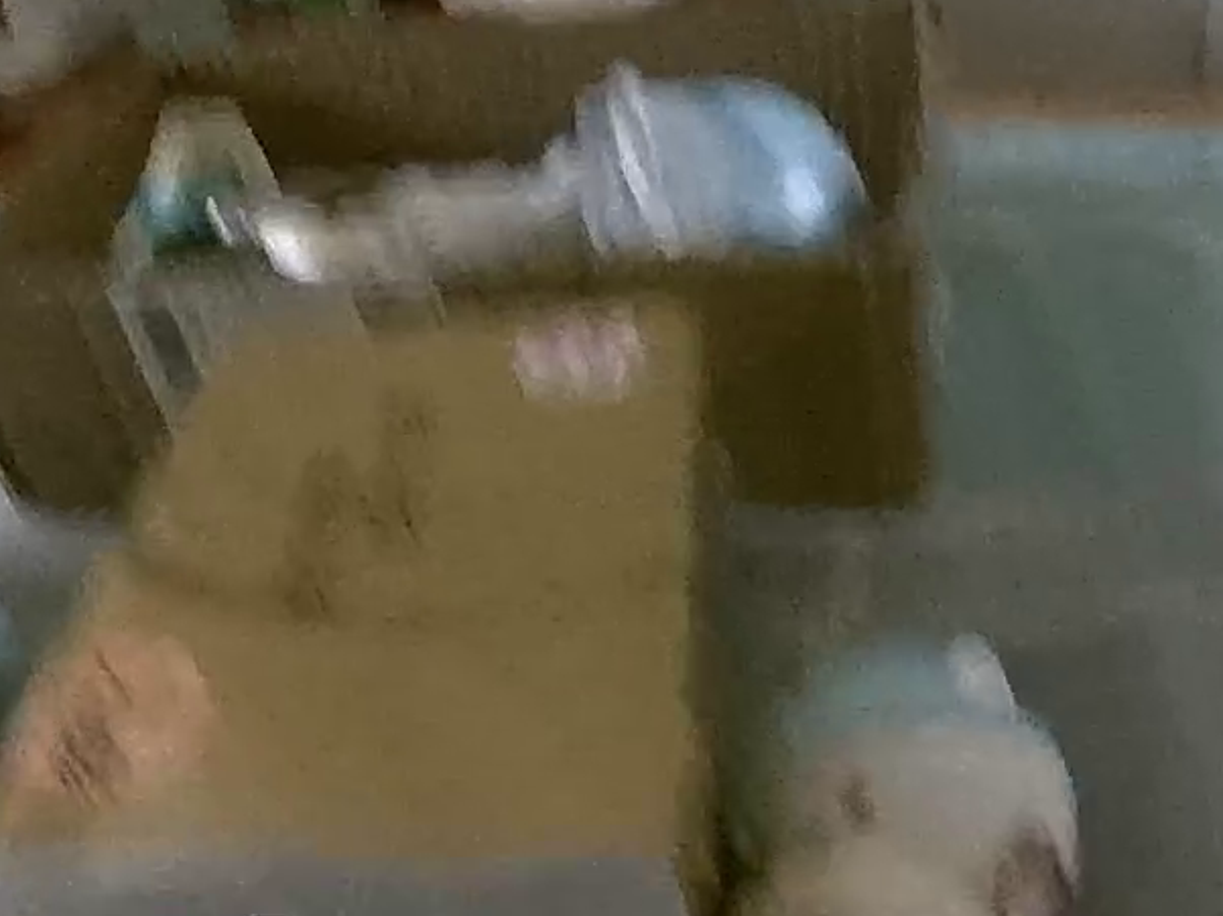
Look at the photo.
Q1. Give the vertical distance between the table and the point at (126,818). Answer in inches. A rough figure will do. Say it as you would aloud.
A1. two inches

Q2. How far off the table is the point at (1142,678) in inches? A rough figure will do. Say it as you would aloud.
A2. zero inches

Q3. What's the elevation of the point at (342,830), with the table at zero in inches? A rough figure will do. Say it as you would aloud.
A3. two inches

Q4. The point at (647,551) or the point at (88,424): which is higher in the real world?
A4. the point at (647,551)

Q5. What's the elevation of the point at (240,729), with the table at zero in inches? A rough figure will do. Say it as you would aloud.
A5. two inches

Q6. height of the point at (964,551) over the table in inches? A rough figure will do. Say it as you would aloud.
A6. zero inches

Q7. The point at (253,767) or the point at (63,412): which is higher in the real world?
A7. the point at (253,767)

